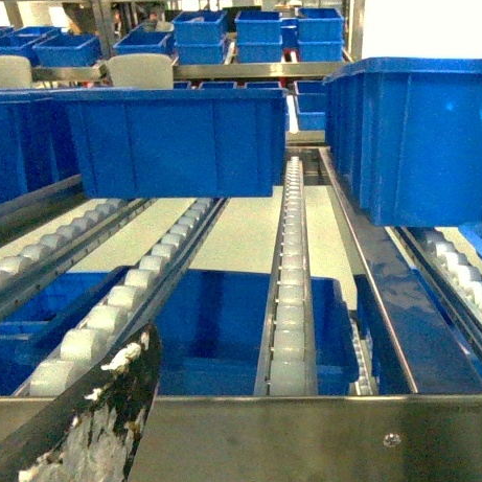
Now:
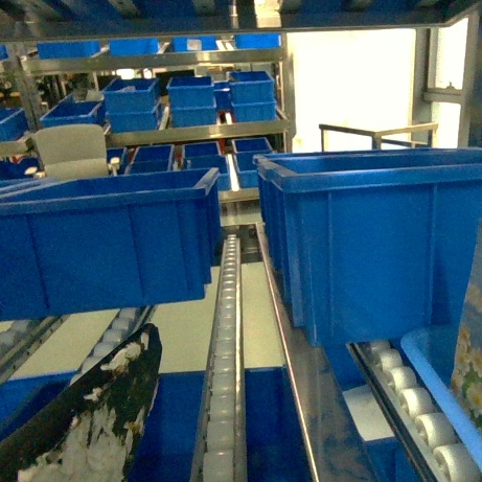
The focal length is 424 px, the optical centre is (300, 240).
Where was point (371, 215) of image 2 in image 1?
[446, 103]
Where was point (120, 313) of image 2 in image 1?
[197, 201]
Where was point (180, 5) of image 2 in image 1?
out of view
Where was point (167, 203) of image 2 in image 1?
[247, 102]
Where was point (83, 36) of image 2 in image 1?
out of view
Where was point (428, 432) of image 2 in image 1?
[476, 291]
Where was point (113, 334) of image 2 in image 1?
[192, 214]
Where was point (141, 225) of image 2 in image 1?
[222, 121]
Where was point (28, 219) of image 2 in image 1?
[125, 105]
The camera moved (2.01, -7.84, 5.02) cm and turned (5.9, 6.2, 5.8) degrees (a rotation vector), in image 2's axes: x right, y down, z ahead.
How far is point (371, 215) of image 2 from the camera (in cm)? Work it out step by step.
In image 1: (446, 103)
Lens distortion: small
With the camera's turn undone = (446, 103) rotated by (-5.9, -6.2, -5.8) degrees = (382, 142)
Shift in y = 142 − 215 = -73 px
Pixels from centre = 142 − 240 = -98 px
Depth = (focal length × move down − pixels from centre × move ahead) / shift = (424 × (-7.84) − (-98) × 5.02) / (-73) = (-3324.16 − (-491.96)) / (-73) = -2832.2 / (-73) = 38.8 cm
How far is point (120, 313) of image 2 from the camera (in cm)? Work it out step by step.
In image 1: (197, 201)
Lens distortion: small
With the camera's turn undone = (197, 201) rotated by (-5.9, -6.2, -5.8) degrees = (146, 257)
Shift in y = 257 − 313 = -56 px
Pixels from centre = 257 − 240 = 17 px
Depth = (focal length × move down − pixels from centre × move ahead) / shift = (424 × (-7.84) − 17 × 5.02) / (-56) = (-3324.16 − 85.34) / (-56) = -3409.5 / (-56) = 60.9 cm
